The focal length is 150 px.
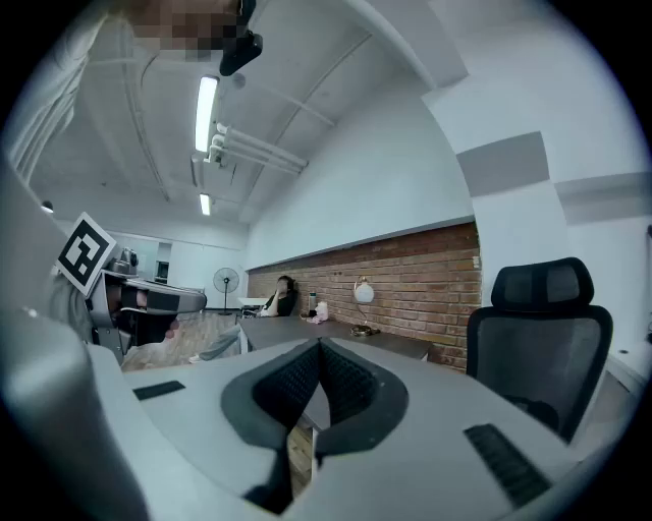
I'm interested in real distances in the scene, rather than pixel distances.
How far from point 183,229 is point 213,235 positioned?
3.354 feet

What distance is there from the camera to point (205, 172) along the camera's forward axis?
202.2 cm

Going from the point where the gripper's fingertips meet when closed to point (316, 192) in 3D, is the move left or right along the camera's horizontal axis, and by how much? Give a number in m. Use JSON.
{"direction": "left", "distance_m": 0.075}

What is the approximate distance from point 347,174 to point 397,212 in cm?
68.9

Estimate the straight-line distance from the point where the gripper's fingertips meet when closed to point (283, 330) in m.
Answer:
1.03

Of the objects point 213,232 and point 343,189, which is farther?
point 213,232

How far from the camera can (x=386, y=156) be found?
0.97 meters

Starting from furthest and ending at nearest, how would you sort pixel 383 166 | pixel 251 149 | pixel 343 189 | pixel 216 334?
pixel 216 334, pixel 251 149, pixel 343 189, pixel 383 166

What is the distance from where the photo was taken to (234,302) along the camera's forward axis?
14.380 feet

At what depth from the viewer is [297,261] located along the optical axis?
2.13 metres

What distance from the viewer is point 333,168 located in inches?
58.73

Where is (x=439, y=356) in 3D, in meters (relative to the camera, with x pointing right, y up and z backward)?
(0.661, -0.537, -0.670)

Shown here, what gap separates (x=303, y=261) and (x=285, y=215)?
2.922 ft

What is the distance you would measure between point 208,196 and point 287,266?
2.74 metres

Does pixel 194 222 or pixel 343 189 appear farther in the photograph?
pixel 194 222

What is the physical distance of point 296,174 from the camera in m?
2.22

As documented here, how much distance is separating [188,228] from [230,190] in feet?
7.75

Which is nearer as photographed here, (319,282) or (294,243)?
(319,282)

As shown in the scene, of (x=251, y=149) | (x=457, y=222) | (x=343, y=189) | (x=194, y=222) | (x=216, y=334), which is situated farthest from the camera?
(x=194, y=222)

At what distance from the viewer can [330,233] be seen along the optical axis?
1.40 metres

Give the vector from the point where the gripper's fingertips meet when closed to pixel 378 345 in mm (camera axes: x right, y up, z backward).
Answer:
(311, -407, -656)

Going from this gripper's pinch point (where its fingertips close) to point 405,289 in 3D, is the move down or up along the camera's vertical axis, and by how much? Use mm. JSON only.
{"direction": "down", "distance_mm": 124}

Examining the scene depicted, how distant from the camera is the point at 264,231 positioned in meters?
3.32

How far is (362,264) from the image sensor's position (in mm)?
1237

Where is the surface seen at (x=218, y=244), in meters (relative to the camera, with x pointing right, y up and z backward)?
(-3.429, 0.576, -4.466)

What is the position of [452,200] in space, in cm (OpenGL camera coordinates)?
(66.4, 31.5, -62.2)

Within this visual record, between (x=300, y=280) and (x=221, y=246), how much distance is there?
13.109 ft
